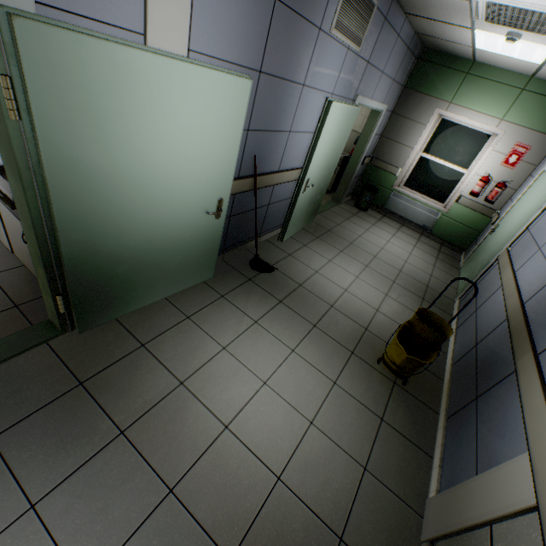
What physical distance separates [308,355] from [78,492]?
1.98m

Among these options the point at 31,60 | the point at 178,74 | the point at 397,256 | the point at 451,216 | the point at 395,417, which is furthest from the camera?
the point at 451,216

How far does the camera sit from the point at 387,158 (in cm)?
655

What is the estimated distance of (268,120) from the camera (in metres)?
2.89

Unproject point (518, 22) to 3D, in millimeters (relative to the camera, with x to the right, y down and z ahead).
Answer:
(2562, -2615, 2852)

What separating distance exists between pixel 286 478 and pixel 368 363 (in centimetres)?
148

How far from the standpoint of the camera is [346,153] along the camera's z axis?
22.5 ft

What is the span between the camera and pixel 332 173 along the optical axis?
4.91 m

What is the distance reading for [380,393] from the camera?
2695mm

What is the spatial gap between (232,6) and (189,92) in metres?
0.73

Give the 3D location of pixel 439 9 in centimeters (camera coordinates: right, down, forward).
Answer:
(209, -329, 341)

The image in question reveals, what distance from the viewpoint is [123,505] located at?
1.58 metres

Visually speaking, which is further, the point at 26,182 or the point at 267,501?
the point at 267,501

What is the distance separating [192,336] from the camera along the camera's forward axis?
2.60 metres

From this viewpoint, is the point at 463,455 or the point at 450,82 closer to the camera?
the point at 463,455

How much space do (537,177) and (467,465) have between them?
5127mm

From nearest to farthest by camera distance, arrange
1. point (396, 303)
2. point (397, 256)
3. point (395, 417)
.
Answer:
point (395, 417)
point (396, 303)
point (397, 256)

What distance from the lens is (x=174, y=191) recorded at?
2164mm

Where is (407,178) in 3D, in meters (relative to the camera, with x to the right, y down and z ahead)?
(3.24, -2.27, 6.58)

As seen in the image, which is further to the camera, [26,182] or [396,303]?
[396,303]

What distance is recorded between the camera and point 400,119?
612 centimetres

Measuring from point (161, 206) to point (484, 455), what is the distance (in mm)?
2912

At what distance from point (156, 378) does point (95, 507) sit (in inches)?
32.0
